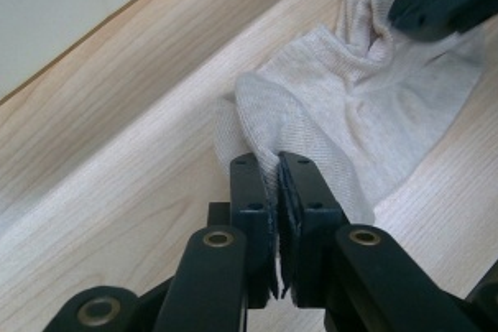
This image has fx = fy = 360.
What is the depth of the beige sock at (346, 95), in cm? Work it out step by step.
Actual size ≈ 8.5 cm
Edges: (286, 46), (421, 156)
Size in pixels = √((421 − 286)² + (156 − 46)²) = 174 px
Depth = focal length × actual size ÷ size in pixels = 360 × 8.5 ÷ 174 = 17.6 cm
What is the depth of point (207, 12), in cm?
17.3
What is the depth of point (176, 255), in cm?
15.7
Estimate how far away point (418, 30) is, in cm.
14.0
